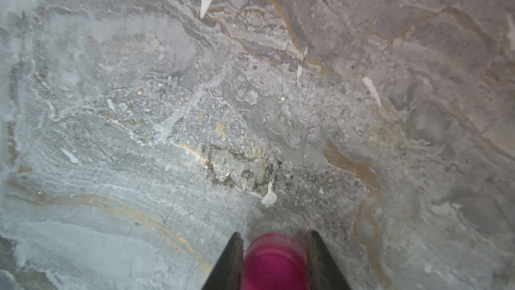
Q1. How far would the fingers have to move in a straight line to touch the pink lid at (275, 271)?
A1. 1.0 cm.

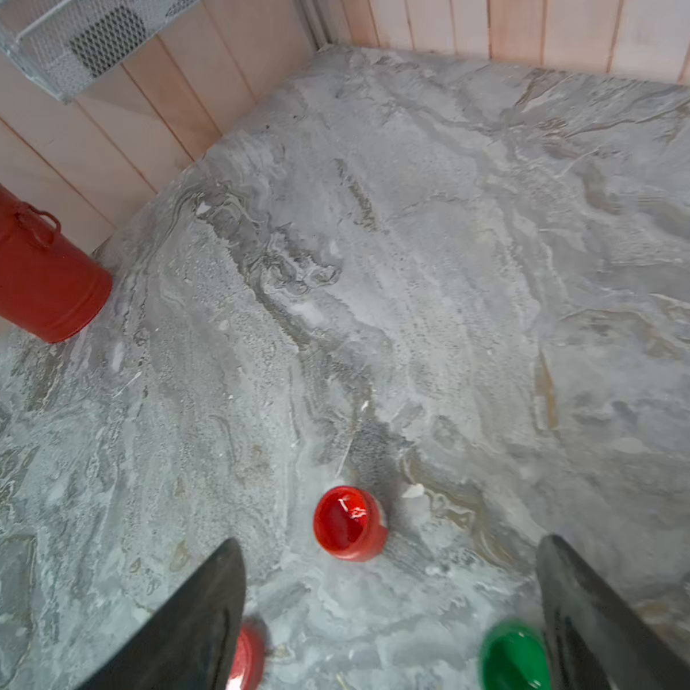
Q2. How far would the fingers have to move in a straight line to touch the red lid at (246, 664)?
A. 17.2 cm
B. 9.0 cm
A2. A

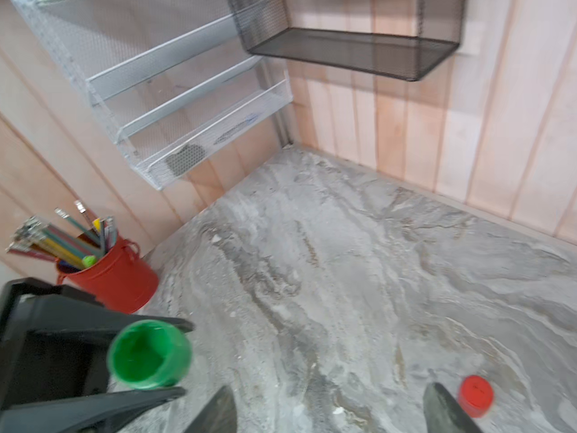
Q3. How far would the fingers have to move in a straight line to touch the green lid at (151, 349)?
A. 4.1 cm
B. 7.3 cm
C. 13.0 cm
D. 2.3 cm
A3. C

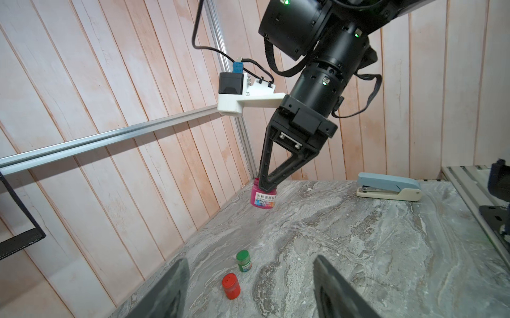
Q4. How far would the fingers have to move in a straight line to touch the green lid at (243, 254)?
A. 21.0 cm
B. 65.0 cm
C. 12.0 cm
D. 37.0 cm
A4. D

